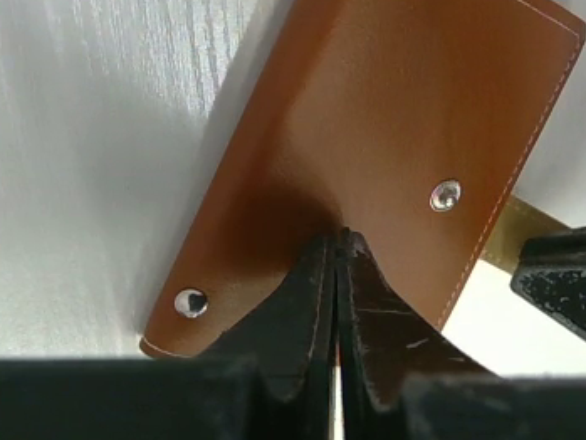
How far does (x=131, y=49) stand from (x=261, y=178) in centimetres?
3.5

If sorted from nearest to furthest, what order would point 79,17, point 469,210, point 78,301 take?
1. point 79,17
2. point 78,301
3. point 469,210

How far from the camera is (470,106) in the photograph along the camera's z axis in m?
0.14

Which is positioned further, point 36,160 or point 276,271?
point 276,271

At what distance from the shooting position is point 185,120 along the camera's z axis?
12.9 centimetres

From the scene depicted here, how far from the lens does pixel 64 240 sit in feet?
0.43

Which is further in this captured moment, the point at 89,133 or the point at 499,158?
the point at 499,158

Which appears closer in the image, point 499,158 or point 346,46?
point 346,46

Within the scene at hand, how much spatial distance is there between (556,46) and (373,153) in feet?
0.17

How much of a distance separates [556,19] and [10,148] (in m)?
0.12

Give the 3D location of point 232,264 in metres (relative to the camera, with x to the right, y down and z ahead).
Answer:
(-0.012, 0.009, 0.139)

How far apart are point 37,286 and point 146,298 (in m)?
0.02

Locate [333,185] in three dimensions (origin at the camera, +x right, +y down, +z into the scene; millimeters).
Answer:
(9, -7, 139)

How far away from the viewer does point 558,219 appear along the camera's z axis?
20.6 centimetres

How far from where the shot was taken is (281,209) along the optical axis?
136 mm

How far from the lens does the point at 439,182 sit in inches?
5.99

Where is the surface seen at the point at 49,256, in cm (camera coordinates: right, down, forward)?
(-4.7, 0.7, 13.0)

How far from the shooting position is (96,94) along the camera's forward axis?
0.390ft

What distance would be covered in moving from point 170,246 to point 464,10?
3.12 inches

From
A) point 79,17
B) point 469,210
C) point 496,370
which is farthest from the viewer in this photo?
point 496,370

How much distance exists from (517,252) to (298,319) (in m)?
0.11

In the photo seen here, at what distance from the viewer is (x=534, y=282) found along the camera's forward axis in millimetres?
175

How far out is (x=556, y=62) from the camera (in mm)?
148
